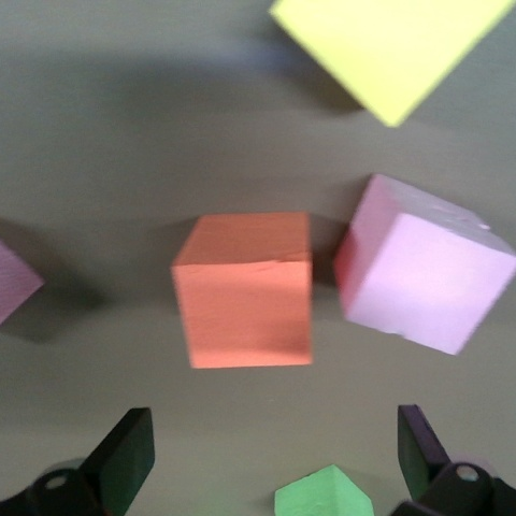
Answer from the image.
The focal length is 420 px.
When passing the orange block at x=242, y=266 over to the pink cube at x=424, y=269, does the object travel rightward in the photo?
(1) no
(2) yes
2
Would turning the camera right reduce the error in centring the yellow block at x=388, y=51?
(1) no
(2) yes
2
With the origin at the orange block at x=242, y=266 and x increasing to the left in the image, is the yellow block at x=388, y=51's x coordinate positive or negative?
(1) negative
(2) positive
1
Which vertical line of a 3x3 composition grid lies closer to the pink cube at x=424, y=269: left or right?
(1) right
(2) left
1
